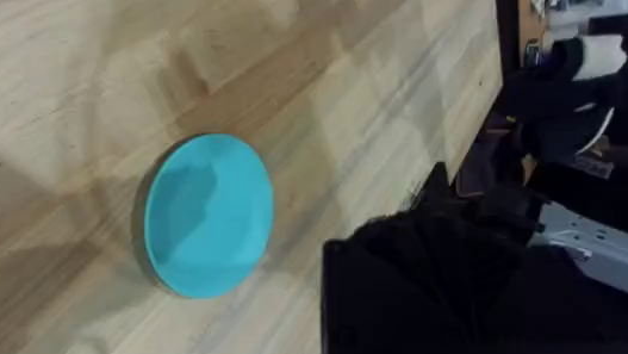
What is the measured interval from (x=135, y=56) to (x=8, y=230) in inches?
4.62

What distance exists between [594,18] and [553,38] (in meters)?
0.168

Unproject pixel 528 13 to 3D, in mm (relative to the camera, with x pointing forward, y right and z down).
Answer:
(1778, 867, -659)

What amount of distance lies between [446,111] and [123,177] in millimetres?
537

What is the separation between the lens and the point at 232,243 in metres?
0.321

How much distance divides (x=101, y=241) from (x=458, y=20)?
635 mm

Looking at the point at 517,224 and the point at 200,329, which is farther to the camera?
the point at 517,224

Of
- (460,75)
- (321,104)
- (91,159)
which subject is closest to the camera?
(91,159)

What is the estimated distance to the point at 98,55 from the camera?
0.242m

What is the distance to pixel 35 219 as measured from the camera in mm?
220

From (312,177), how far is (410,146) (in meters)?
0.218

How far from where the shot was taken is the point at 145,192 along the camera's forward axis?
10.60 inches

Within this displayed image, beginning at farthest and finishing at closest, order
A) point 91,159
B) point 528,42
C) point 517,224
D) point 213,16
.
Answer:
point 528,42 > point 517,224 > point 213,16 > point 91,159

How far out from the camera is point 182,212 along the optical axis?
0.930 feet

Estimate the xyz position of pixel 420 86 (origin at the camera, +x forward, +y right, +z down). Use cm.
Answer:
(59.2, 14.4, -12.2)

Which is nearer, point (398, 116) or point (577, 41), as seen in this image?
point (398, 116)

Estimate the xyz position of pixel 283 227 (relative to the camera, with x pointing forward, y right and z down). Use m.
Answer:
(0.378, -0.027, 0.044)

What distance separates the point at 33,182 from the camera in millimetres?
219

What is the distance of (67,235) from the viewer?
233mm

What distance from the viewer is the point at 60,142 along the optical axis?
228 millimetres

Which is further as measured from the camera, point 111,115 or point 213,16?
point 213,16

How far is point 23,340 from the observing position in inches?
8.56

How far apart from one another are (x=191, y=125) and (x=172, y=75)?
0.034 meters
